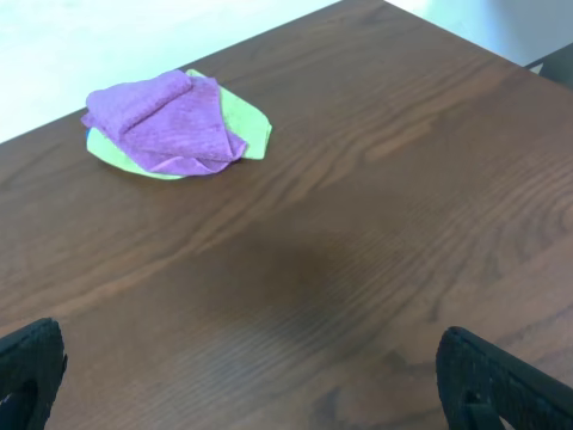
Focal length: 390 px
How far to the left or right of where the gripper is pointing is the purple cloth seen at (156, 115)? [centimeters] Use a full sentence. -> Compared with the fingertips, the purple cloth seen at (156, 115) sits off to the side by 10.8 centimeters left.
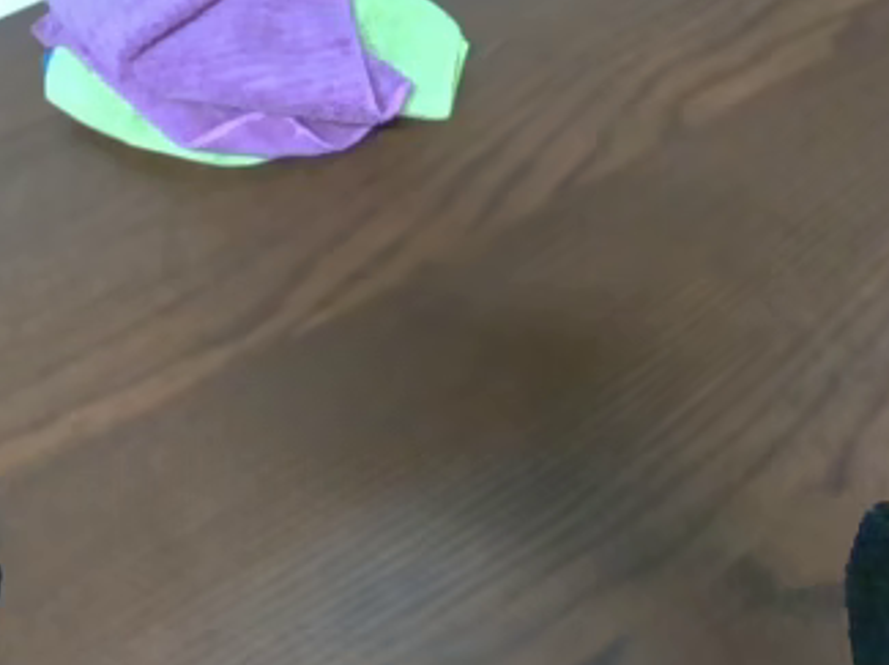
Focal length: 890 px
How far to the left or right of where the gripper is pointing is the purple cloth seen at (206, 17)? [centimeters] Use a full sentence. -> Compared with the fingertips, the purple cloth seen at (206, 17) sits off to the side by 10.9 centimeters left.
